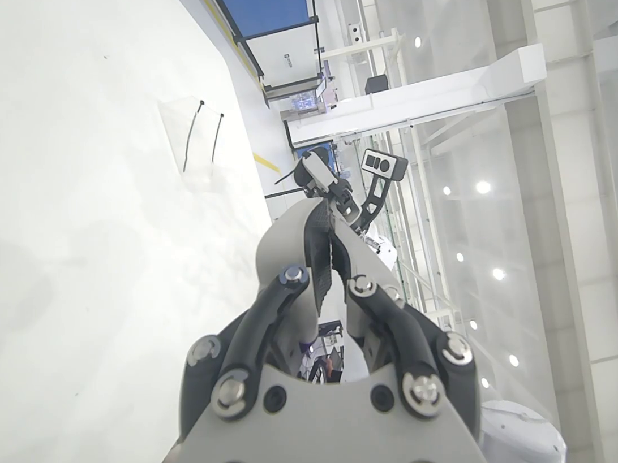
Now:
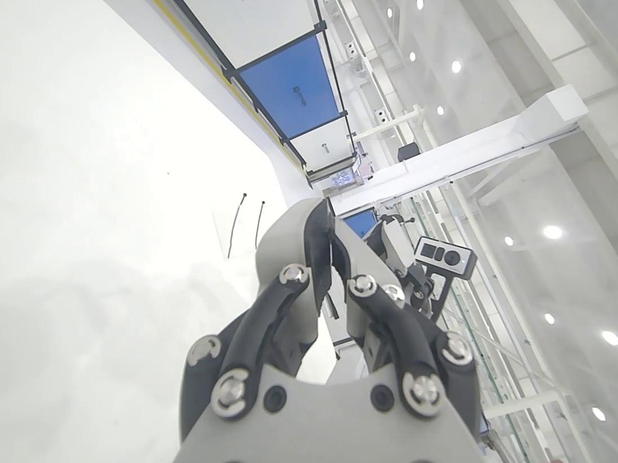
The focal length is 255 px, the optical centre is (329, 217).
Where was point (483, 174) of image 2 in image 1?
[441, 123]
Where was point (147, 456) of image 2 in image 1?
[114, 345]
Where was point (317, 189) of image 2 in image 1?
[275, 109]
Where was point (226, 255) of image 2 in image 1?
[181, 168]
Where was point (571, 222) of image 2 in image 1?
[499, 180]
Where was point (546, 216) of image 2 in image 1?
[482, 172]
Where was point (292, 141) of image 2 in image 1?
[248, 41]
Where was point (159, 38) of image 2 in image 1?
out of view
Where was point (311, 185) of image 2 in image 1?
[268, 103]
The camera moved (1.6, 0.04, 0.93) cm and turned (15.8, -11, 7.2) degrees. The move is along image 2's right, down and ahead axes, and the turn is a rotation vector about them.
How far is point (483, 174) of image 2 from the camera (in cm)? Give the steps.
Match in image 1: (441, 123)
Lens distortion: small
Corrected for the turn = (441, 123) rotated by (-15.8, 11, -7.2) degrees = (485, 175)
Shift in x = 485 - 483 = 2 px, too small to triangulate
Depth: about 411.4 cm
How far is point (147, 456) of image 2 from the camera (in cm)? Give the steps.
Match in image 1: (114, 345)
Lens distortion: too large to triangulate
Depth: about 16.8 cm
